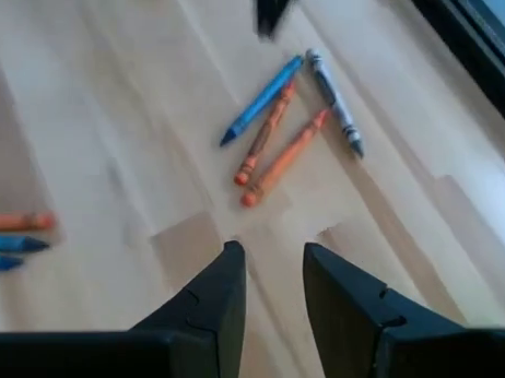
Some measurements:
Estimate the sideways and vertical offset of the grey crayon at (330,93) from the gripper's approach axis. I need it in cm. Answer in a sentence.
To line the gripper up with the grey crayon at (330,93) in its own frame, it should move 5.0 cm to the right and 3.6 cm up.

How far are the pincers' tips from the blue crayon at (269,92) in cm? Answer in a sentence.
The fingertips are 16.8 cm from the blue crayon at (269,92).

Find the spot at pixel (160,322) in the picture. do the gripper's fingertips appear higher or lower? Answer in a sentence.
In the picture, the gripper's fingertips appear higher than the spot at pixel (160,322).

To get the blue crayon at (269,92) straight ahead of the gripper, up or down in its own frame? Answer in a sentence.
To aim directly at the blue crayon at (269,92), the end effector must shift, in its own frame, up.

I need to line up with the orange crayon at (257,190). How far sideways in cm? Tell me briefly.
0.3 cm to the left, roughly.

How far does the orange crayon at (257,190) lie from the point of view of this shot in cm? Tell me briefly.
Estimated at 22.4 cm.

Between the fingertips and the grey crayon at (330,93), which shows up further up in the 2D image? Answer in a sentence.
The grey crayon at (330,93) is further up in the 2D image.

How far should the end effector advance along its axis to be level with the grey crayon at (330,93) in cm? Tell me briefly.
Looks like 16.8 cm.

